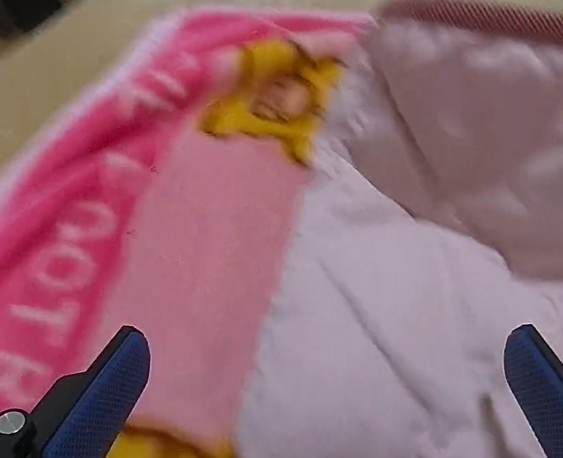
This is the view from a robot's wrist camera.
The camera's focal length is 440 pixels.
distance camera to point (312, 7) = 25 in
more remote of point (304, 146) and point (250, 203) = point (304, 146)
camera-to-point (247, 236) distance = 11 in
depth to point (84, 10) = 26 in
dist point (229, 292) to point (84, 10) = 26 in
point (247, 236) to point (250, 203) dist = 1 in
point (229, 292) z-depth = 10 in
estimated depth of point (155, 254) = 10 in
